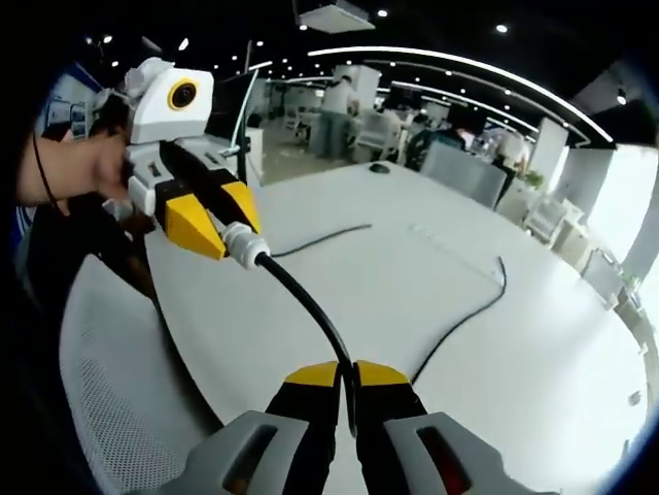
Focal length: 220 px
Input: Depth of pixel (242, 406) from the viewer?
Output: Around 7.7 in.
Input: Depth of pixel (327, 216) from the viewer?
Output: Around 21.9 in.
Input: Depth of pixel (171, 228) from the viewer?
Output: Around 4.0 in.
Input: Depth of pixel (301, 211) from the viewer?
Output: Around 21.9 in.
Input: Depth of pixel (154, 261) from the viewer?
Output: Around 13.5 in.
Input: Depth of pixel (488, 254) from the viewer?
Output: Around 21.2 in.
